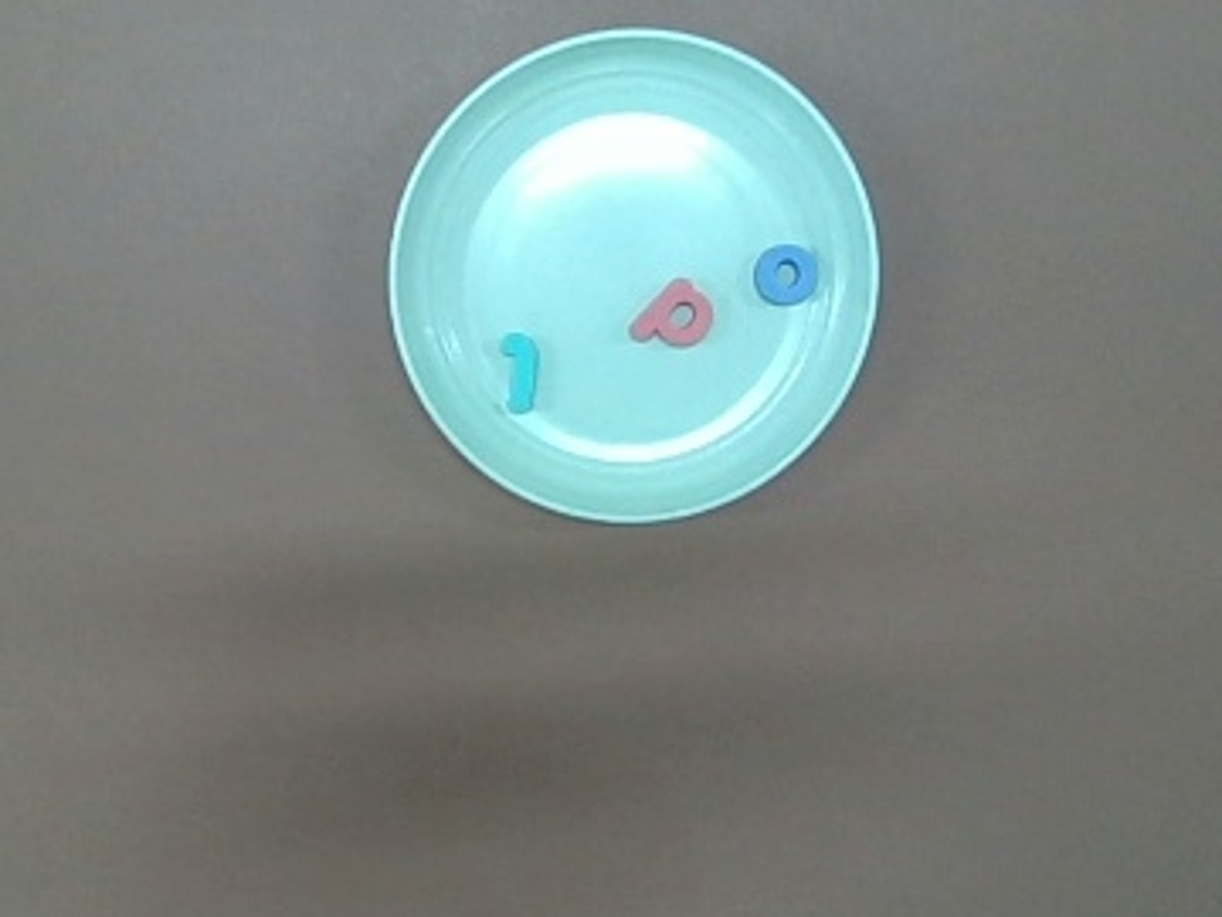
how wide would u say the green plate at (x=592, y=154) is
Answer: 0.198 m.
